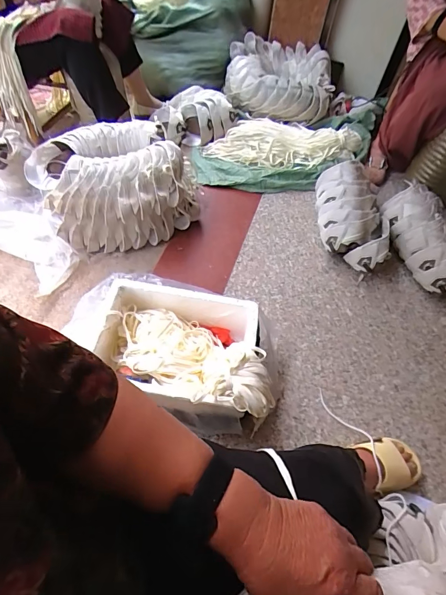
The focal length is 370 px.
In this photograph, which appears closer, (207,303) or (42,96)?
(207,303)

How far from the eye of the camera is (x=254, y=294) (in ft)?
3.51

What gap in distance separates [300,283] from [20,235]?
869 mm

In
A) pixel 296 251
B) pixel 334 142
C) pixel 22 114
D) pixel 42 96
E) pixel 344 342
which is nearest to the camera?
pixel 344 342

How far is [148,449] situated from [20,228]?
1079mm

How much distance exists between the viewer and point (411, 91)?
1.16 m

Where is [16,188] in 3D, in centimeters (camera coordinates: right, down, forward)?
(-74.2, -39.2, 133.8)

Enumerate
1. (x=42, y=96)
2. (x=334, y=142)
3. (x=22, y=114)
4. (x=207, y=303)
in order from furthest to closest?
(x=42, y=96) > (x=22, y=114) > (x=334, y=142) > (x=207, y=303)

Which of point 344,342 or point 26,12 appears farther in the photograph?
point 26,12

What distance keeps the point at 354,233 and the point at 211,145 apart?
2.278 feet

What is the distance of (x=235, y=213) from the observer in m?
1.24

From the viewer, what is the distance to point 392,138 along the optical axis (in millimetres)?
1237

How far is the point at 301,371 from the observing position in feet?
3.08

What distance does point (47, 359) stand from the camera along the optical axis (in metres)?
0.28

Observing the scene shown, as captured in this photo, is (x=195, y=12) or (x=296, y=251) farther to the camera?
(x=195, y=12)

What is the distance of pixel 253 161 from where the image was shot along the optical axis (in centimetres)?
138.1

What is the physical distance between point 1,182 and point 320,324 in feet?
4.00

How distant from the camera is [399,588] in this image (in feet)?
1.21

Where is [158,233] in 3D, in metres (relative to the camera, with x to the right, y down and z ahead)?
(-0.203, -0.199, 1.162)

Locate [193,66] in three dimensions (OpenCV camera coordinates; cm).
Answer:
(-12.8, -98.6, 159.5)

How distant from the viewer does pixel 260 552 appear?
28.4 centimetres

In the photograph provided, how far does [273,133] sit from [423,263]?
2.545 ft

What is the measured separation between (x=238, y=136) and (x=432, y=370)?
102.9 cm
